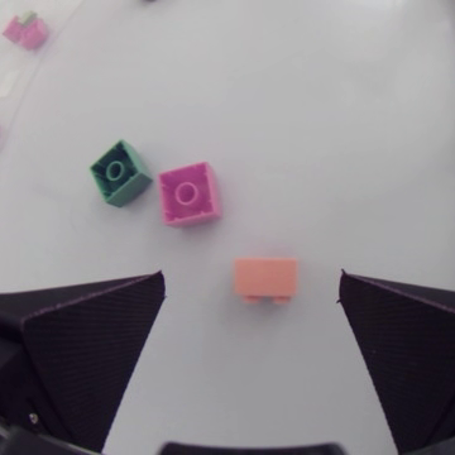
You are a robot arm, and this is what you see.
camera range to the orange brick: 13.9 centimetres
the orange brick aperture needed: 2.0 centimetres
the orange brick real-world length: 3.2 centimetres
